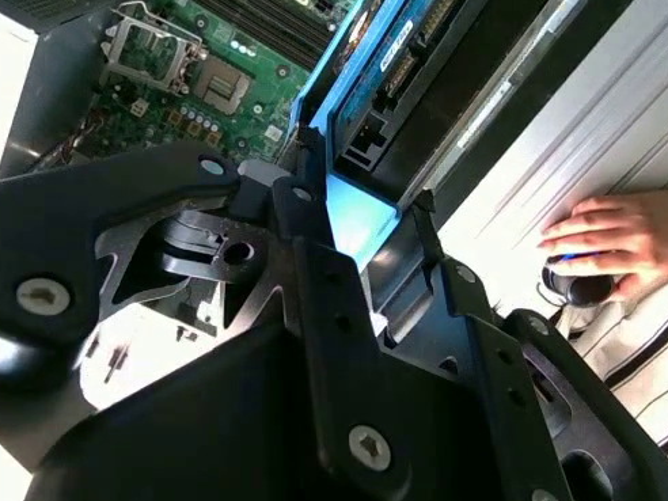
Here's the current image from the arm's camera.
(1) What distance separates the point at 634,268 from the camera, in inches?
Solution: Somewhere near 18.8 in.
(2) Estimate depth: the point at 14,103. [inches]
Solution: Approximately 12.2 in.
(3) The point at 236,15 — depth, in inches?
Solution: The depth is 15.9 in.
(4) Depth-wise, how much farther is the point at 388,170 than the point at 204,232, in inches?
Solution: 1.8 in, approximately.
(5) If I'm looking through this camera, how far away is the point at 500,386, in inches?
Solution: Close to 3.5 in.
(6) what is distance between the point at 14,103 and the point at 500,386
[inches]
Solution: It's about 13.0 in.
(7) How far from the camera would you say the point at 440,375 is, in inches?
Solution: 3.7 in, roughly.
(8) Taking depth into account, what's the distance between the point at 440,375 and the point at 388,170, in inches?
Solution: Best guess: 2.9 in.
